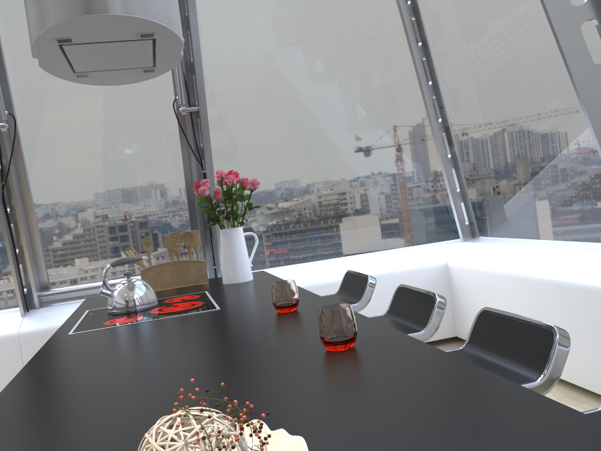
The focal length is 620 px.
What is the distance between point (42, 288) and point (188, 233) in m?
1.73

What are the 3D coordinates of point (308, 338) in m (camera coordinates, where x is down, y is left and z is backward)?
(0.31, -0.02, -1.70)

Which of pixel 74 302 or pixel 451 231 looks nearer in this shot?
pixel 74 302

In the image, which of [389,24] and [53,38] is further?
[389,24]

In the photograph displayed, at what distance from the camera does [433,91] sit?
4814 millimetres

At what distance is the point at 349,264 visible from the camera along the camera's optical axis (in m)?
4.82

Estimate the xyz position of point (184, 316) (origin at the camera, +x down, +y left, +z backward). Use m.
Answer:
(0.34, 0.44, -2.38)

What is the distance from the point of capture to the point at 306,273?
4701mm

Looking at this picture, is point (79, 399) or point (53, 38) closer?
point (79, 399)

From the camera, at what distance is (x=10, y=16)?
4022mm

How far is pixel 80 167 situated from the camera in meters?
4.40

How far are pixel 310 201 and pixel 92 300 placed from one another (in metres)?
2.04

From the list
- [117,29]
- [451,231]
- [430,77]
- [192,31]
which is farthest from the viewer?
[451,231]

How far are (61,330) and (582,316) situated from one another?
99.1 inches

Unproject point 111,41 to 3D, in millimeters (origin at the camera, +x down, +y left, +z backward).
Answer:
(-776, 800, -2646)

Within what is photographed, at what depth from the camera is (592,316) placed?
3.14m

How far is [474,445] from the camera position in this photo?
2.85ft

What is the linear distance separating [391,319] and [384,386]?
1.20 meters

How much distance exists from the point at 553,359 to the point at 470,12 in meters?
3.13

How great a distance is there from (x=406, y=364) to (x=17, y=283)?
3596 mm

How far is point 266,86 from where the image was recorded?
15.0 feet

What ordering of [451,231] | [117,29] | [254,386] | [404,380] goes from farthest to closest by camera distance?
[451,231] → [117,29] → [254,386] → [404,380]

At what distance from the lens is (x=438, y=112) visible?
490 cm
